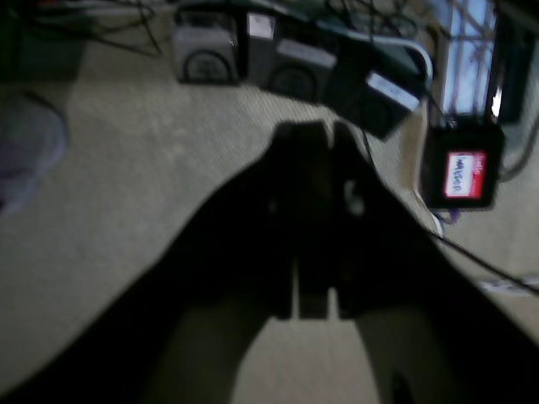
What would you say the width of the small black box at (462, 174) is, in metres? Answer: 0.095 m
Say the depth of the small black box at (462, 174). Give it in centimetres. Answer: 57.2 cm
